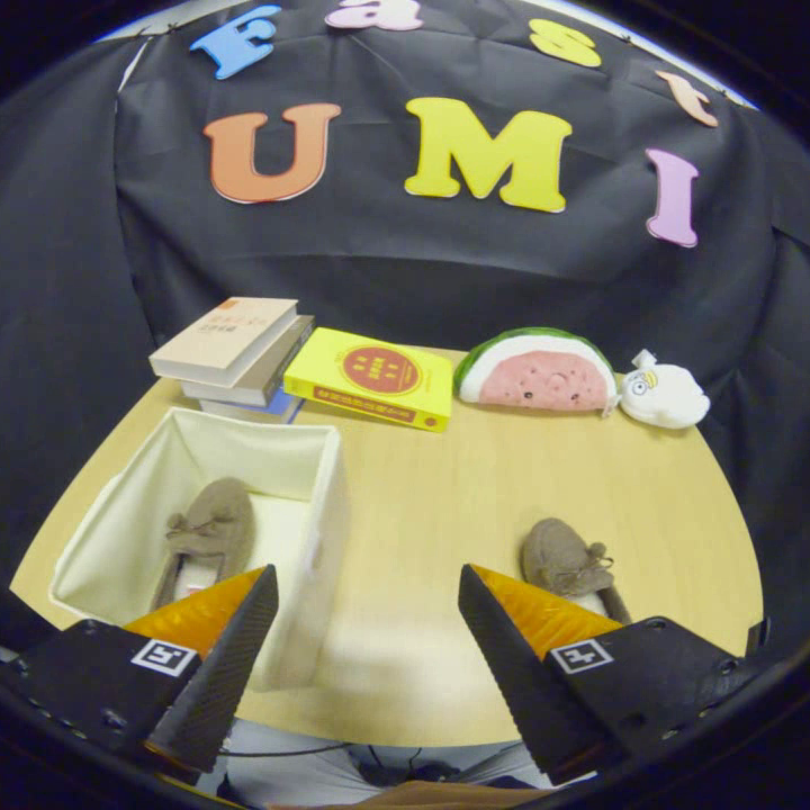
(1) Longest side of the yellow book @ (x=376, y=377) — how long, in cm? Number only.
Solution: 26.6
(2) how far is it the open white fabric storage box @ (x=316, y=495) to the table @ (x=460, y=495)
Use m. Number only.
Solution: 0.254
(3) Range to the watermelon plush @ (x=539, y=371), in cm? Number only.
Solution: 56.3
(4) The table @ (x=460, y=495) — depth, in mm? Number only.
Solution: 465
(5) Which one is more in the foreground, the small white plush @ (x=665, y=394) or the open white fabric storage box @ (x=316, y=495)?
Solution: open white fabric storage box
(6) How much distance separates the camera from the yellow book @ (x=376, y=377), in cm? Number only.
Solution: 58.8
